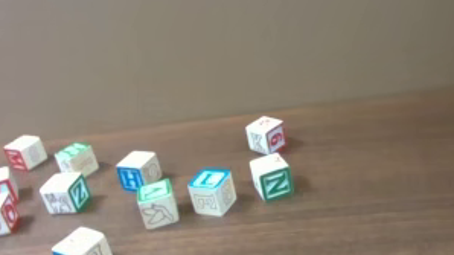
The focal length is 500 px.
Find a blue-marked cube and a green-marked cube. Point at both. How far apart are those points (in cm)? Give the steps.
Blue-marked cube: at (139, 168), depth ≈ 49.2 cm
Green-marked cube: at (270, 168), depth ≈ 45.1 cm
Difference in the image plane ≈ 13.3 cm
Depth difference = 49.2 - 45.1 = 4.1 cm
Total distance = √(difference in the image plane² + depth difference²) = √(13.3² + 4.1²) = 13.9 cm
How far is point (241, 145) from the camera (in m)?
0.561
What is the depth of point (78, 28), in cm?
59.9
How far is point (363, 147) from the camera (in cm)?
51.7
